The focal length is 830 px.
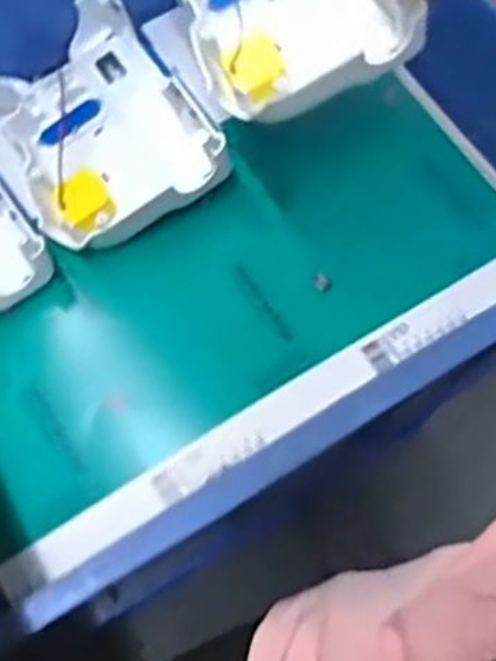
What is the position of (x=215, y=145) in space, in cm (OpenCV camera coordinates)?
(-2.4, -13.1, 59.2)

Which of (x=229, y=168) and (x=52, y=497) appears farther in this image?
(x=229, y=168)

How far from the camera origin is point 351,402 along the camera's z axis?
1.664 feet

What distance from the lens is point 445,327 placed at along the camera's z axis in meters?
0.624

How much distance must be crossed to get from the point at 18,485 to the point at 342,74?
1.161 ft

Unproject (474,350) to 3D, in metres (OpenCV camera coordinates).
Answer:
(0.139, 0.013, 0.532)

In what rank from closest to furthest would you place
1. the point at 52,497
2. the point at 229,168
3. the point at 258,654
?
1. the point at 258,654
2. the point at 52,497
3. the point at 229,168

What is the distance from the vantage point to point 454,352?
52.9 centimetres

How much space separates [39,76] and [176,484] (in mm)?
357

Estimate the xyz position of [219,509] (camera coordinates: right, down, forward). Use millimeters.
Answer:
(-17, 101, 469)

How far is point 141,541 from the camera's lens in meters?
0.449

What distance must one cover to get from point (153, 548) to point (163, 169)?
0.300 metres

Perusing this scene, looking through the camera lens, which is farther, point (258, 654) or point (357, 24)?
point (357, 24)

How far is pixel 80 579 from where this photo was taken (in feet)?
1.404

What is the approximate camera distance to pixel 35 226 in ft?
1.972

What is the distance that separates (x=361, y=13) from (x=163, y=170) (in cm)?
18.1

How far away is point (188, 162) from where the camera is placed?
2.071 feet

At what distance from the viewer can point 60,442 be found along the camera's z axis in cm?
58.9

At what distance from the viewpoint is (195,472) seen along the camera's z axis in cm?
57.2

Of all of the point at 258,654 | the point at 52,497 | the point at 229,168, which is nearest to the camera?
the point at 258,654

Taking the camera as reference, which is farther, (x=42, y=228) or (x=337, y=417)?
(x=42, y=228)

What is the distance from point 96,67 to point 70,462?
321mm

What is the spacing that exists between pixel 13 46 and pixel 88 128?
0.318 ft
